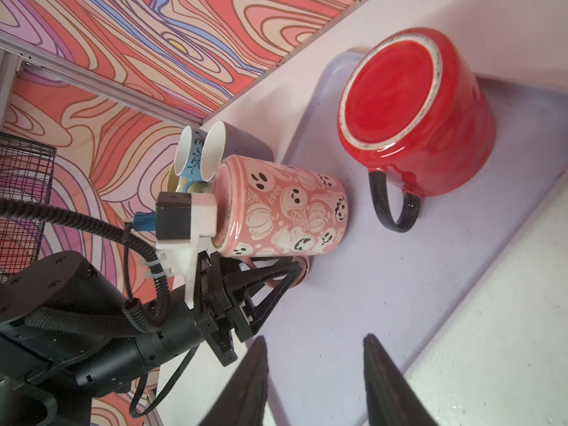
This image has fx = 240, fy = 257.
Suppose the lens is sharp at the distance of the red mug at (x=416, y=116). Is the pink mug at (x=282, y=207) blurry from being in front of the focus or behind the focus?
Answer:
behind the focus
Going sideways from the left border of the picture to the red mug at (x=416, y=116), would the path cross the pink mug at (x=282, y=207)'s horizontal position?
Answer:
yes
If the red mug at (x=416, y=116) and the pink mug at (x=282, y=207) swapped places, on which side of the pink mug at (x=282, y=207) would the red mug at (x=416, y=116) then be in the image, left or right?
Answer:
left
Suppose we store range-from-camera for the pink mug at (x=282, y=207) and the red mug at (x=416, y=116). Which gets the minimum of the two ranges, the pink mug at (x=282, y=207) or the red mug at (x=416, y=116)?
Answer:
the red mug
